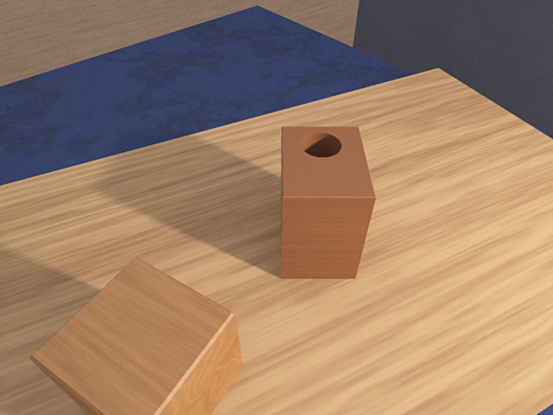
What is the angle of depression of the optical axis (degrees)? 46 deg
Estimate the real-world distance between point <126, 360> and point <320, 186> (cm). 12.1 cm
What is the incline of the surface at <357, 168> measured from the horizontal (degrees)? 0 deg
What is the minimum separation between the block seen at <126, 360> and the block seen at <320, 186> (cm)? 6.0 cm
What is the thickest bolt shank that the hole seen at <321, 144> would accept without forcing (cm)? 2.4 cm
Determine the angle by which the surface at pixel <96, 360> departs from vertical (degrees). 90 deg
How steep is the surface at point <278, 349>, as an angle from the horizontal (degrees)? 0 deg
